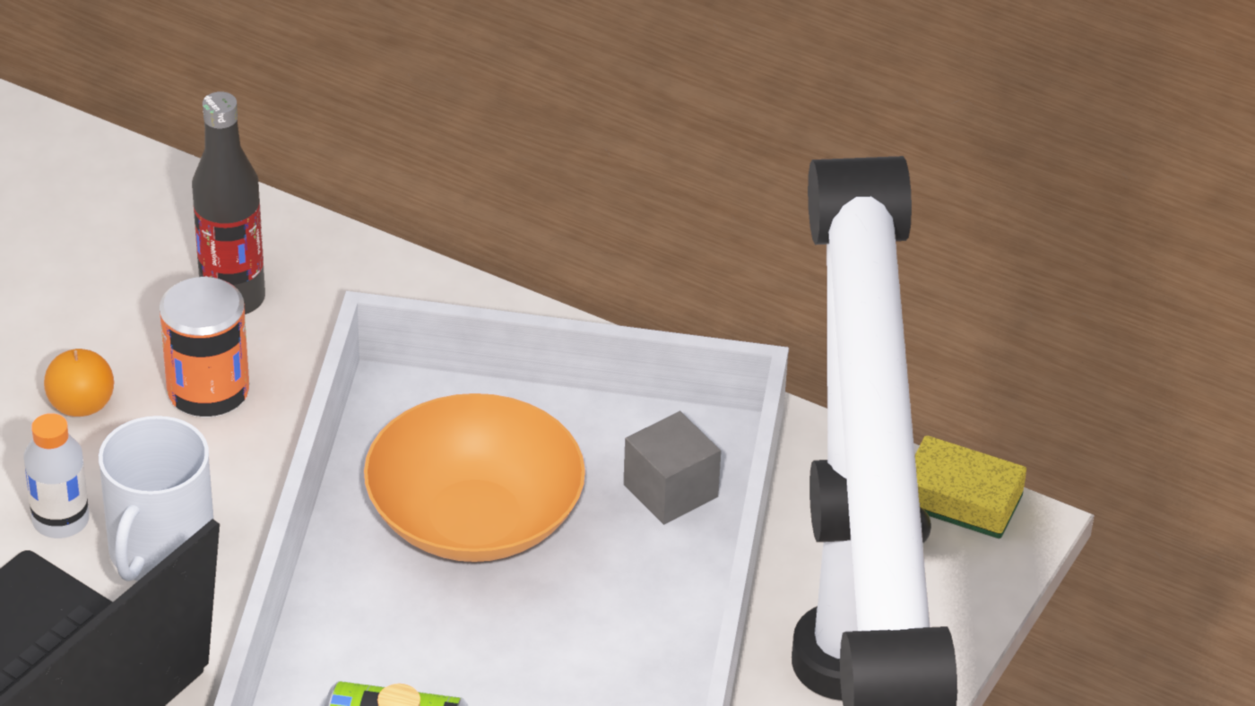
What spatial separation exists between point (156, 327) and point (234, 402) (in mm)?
136

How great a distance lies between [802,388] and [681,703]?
1.352 metres

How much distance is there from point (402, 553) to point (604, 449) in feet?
0.712

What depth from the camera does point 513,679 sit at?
2.989 m

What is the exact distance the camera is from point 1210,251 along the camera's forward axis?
4.489 meters

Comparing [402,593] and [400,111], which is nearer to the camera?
[402,593]

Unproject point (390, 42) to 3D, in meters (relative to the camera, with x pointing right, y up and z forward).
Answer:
(-0.313, 0.410, 4.746)

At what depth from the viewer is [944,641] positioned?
247.3 cm

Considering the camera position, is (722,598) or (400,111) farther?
(400,111)

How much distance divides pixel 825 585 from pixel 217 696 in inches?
19.68

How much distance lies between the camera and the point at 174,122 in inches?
181.79

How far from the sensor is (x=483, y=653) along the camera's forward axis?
300.9 centimetres

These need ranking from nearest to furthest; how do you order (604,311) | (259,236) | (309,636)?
(309,636), (259,236), (604,311)

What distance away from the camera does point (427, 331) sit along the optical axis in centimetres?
322.2

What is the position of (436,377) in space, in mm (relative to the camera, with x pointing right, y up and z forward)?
(-173, -22, 3246)

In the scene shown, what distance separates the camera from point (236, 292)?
3.164 m

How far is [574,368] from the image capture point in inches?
126.94
